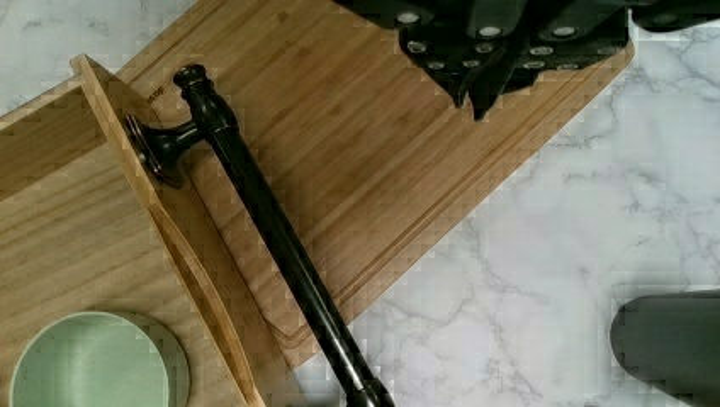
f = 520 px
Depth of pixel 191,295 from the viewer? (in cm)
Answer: 32.7 cm from the camera.
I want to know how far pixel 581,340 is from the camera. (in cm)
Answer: Its depth is about 42.6 cm.
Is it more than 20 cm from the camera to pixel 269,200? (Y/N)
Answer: Y
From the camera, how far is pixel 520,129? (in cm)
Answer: Pixel 520,129 sits about 44.0 cm away.
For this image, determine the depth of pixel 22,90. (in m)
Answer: 0.462 m, roughly.
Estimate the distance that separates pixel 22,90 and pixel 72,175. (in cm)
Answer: I'd say 10.6 cm.
